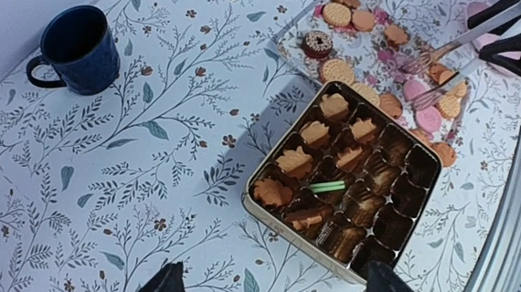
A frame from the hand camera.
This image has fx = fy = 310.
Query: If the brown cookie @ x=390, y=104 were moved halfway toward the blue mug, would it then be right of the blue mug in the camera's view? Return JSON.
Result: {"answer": "yes"}
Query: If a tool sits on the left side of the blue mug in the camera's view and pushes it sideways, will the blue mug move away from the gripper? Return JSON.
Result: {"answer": "no"}
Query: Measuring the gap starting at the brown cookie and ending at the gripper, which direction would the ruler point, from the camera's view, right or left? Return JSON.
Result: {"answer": "left"}
